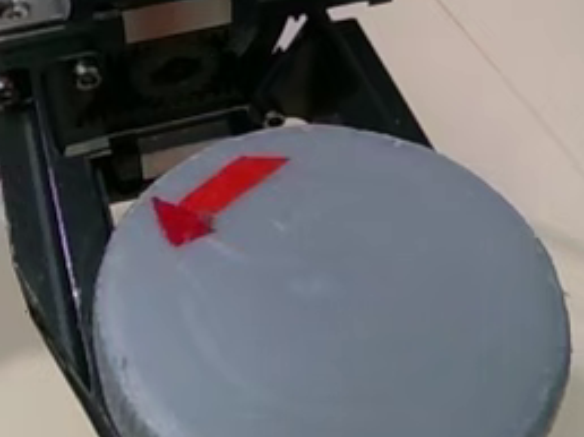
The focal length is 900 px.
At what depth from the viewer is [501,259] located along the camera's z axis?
0.094 m

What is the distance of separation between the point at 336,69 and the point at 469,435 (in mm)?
92

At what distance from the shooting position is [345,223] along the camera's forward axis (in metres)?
0.095

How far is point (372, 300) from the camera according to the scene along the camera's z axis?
0.090 m

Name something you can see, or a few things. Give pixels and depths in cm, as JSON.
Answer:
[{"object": "grey ribbed lid", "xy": [331, 343], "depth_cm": 8.6}]

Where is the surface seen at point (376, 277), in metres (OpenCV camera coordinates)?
(0.008, 0.006, 0.091)

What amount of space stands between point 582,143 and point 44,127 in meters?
0.320

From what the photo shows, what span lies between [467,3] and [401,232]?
0.406 meters

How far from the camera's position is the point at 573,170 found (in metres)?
0.401

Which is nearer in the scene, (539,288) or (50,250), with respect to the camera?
(539,288)

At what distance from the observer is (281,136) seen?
0.339ft

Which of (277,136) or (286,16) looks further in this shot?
(286,16)

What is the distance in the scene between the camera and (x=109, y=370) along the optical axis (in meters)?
0.085

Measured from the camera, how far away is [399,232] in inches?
3.74

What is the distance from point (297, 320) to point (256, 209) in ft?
0.047

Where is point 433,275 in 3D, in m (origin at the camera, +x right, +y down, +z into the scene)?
(0.014, 0.005, 0.092)

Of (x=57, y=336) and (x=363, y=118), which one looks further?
(x=363, y=118)

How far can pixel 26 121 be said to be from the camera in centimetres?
14.6
